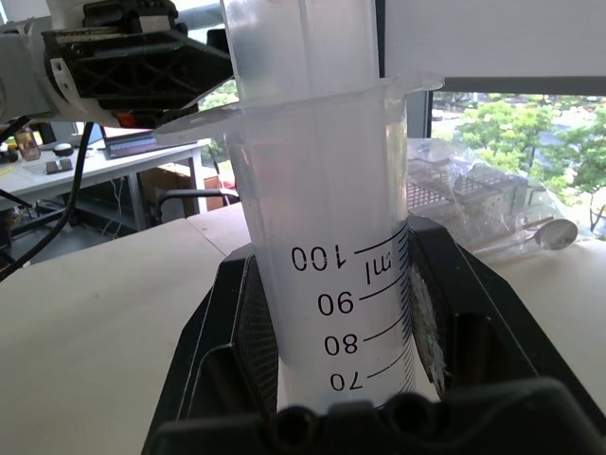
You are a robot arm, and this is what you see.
Verify: point [229, 238] has smaller depth from the camera than point [369, 366]. Reply YES or NO.
Answer: NO
I'd like to know the distance between point [229, 238] and point [291, 63]. Use cm. Number only.
Answer: 48.3
How far does the camera sit from point [454, 171]? Use cm. Number only.
Answer: 41.7
In this photo, does point [287, 49] lie less than 3 cm from the point the shot was taken from? Reply YES or NO.
Answer: NO
Determine the additional camera distance of point [61, 112] over point [291, 63]. Use cm. Number only.
Answer: 13.7
What's the z-distance of point [232, 316] from the camera? Use cm. Number only.
Answer: 6.9
Tell me how far it is between point [232, 316] and point [454, 171]. Use cm. Number only.
Answer: 40.3
